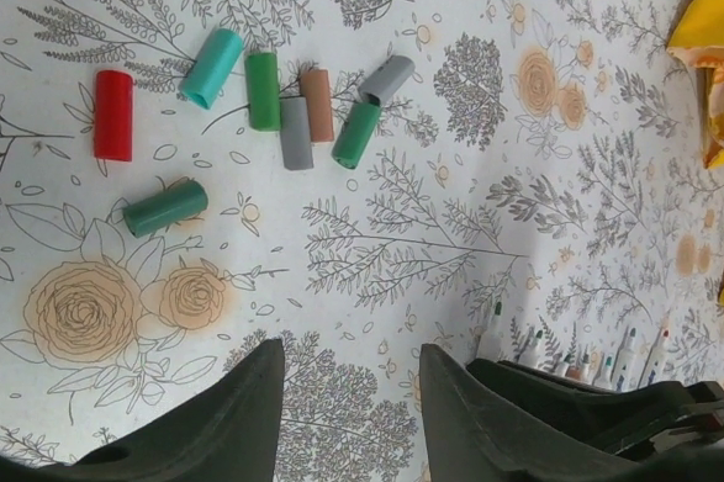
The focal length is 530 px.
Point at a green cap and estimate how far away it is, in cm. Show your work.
Location: (180, 202)
Edges: (127, 227), (202, 189)
Apparent size = sqrt((202 - 127)^2 + (227 - 189)^2) = 84 px
Physical size: about 3.1 cm
Depth = focal length * physical size / apparent size = 530 * 3.1 / 84 = 19.6 cm
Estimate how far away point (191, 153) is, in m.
0.212
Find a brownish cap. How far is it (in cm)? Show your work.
Location: (315, 79)
Edges: (313, 69), (322, 141)
Apparent size = sqrt((322 - 313)^2 + (141 - 69)^2) = 73 px
Physical size: about 3.1 cm
Depth = focal length * physical size / apparent size = 530 * 3.1 / 73 = 22.5 cm
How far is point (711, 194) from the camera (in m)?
0.502
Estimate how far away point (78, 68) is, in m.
0.186
